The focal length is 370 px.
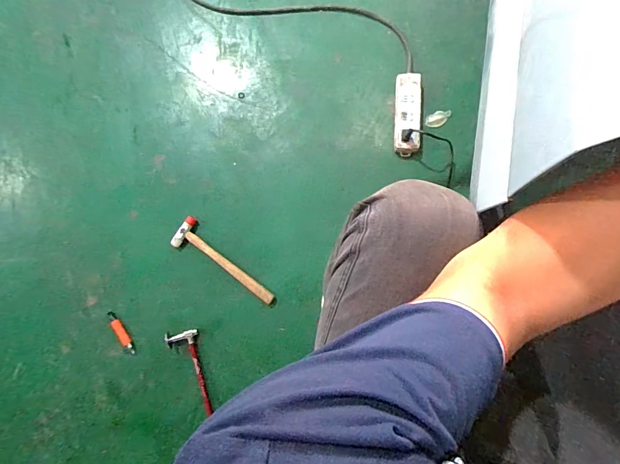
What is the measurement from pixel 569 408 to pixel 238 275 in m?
0.590

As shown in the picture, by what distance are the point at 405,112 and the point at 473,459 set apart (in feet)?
2.120

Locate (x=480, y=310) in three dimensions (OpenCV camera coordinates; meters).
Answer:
(0.127, 0.058, 0.273)

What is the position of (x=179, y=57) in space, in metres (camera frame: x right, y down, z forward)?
(-0.310, -0.415, 0.867)

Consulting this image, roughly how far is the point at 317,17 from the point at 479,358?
86.0cm

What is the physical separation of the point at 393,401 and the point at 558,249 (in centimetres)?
17.6

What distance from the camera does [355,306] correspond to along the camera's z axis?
0.376m

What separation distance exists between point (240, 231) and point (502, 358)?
66.6 centimetres

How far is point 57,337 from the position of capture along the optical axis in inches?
32.78

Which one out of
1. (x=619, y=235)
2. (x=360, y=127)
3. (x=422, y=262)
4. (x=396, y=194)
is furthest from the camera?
(x=360, y=127)

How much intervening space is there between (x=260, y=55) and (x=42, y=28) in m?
0.526

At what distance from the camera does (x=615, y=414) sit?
16.98 inches

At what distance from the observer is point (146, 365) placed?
0.821 metres

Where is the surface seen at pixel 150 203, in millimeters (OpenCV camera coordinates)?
(-373, -66, 855)

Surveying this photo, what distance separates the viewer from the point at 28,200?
0.872m

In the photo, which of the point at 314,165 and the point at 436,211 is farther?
the point at 314,165

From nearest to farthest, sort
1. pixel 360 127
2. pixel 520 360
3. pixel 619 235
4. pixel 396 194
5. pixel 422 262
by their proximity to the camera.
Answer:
pixel 619 235, pixel 422 262, pixel 396 194, pixel 520 360, pixel 360 127

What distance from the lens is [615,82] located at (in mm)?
336

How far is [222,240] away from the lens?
84.0 cm

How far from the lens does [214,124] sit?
0.848m

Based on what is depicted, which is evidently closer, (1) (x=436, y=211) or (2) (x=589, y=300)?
(2) (x=589, y=300)

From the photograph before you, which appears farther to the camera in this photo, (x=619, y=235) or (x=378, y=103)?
(x=378, y=103)

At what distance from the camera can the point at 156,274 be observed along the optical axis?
85.5cm
